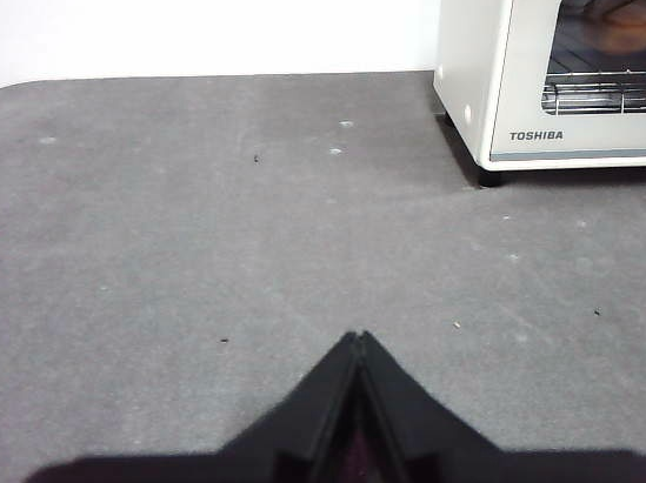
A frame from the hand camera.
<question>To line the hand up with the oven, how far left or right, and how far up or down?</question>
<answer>14.6cm to the right, 3.3cm up</answer>
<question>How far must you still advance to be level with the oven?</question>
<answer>30.3cm</answer>
